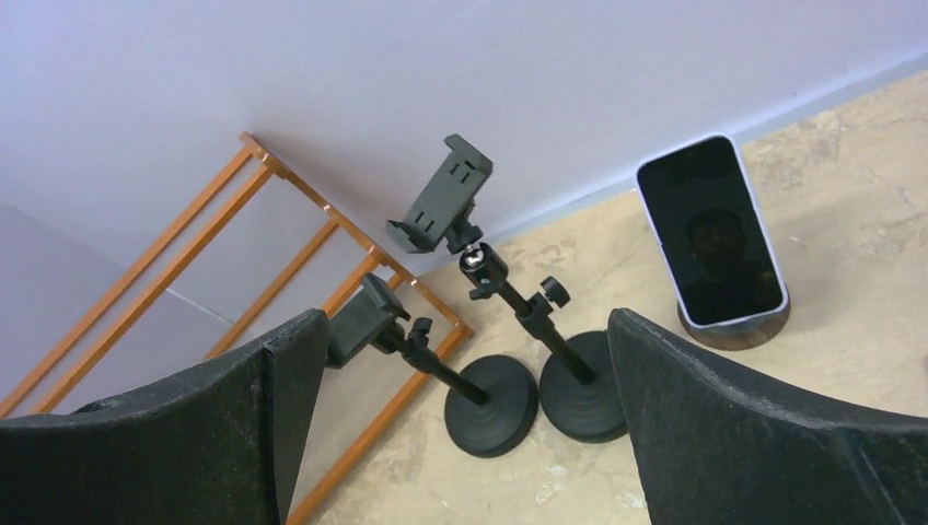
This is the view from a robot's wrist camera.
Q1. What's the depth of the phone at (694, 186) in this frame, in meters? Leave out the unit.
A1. 0.354

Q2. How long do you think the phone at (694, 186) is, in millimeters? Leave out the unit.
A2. 148

